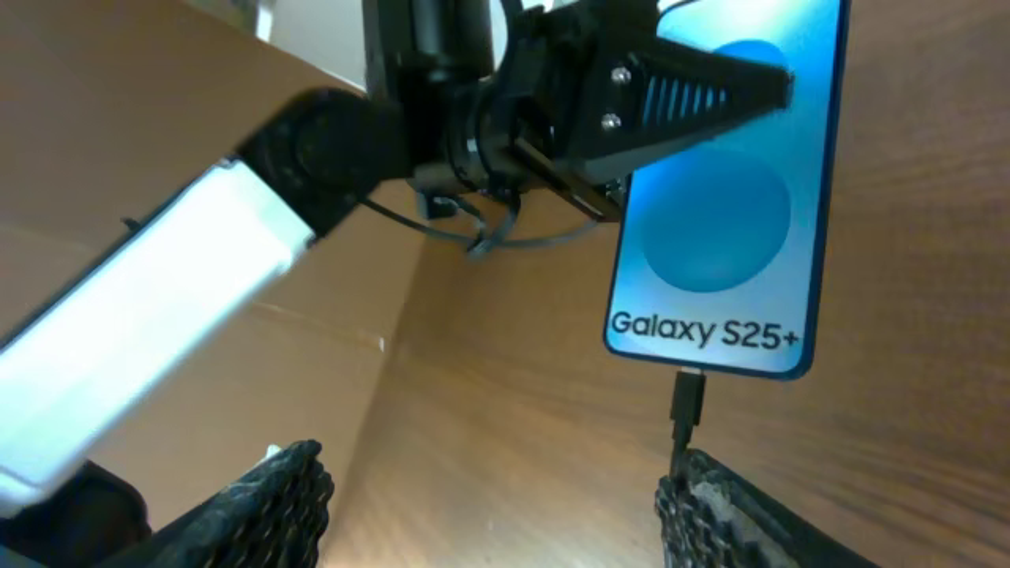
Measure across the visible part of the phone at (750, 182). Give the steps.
True size ≈ 7.1 cm
Edge pixels: (637, 171), (829, 191)
Apparent size = √((829 − 637)² + (191 − 171)²) = 193 px
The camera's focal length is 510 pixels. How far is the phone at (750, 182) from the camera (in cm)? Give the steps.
Distance from the camera = focal length × true size ÷ apparent size = 510 × 7.1 ÷ 193 = 18.8 cm
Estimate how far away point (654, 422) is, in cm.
36.7
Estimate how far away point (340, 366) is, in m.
0.88
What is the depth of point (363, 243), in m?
0.90
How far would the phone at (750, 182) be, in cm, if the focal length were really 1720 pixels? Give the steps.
Distance from the camera = focal length × true size ÷ apparent size = 1720 × 7.1 ÷ 193 = 63.3 cm
